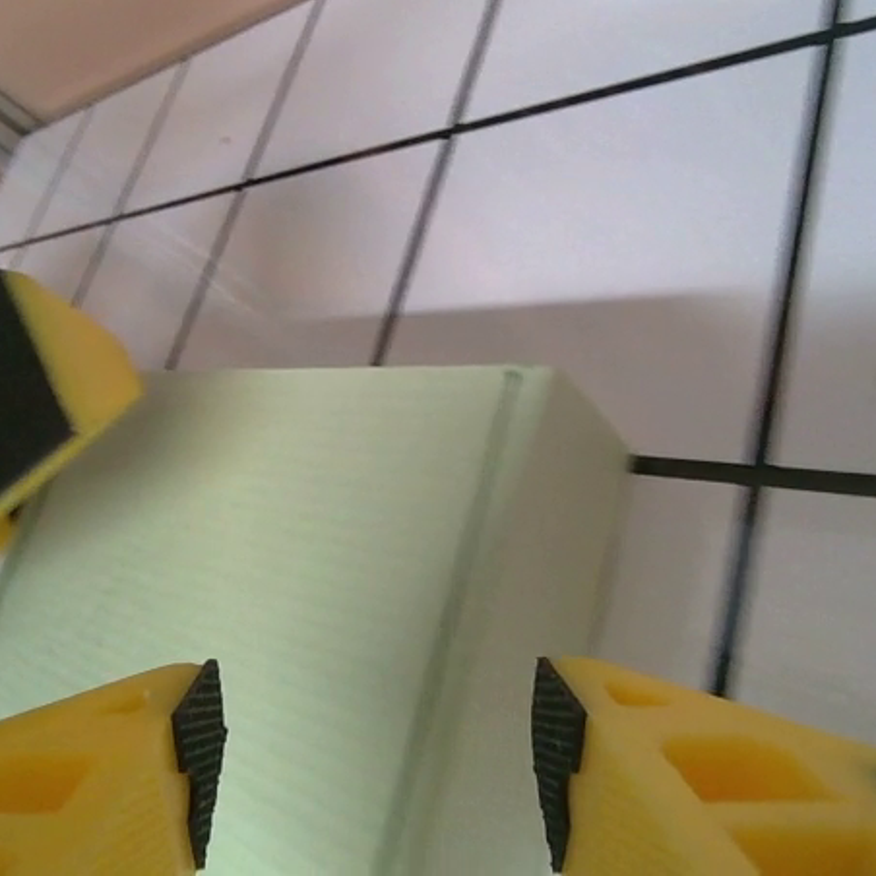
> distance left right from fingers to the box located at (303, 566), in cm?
1.3 cm to the left to line up with the box located at (303, 566).
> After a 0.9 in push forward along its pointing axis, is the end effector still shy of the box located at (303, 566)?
Yes.
